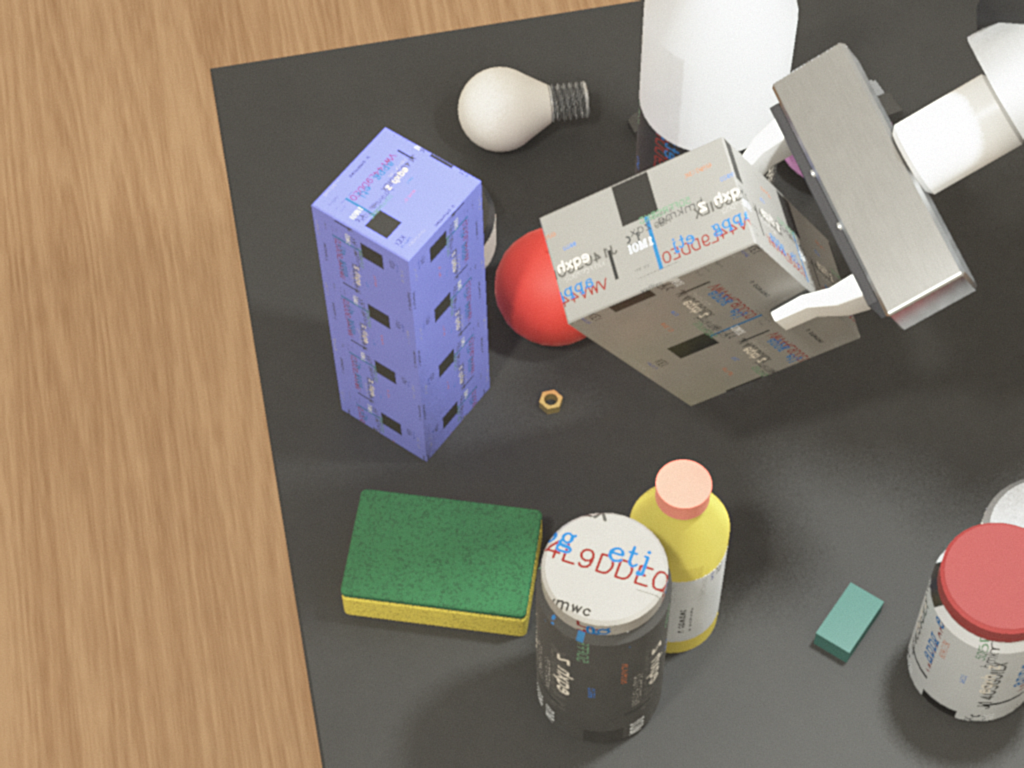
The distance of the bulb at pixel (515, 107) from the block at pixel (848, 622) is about 0.41 m.
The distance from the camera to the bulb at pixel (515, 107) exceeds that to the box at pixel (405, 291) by 0.24 m.
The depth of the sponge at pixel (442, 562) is 1.29 m.
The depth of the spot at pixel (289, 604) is 2.15 m.
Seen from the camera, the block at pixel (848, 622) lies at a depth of 1.29 m.
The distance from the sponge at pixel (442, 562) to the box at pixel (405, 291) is 0.18 m.
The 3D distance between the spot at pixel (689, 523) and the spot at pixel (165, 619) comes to 1.06 m.
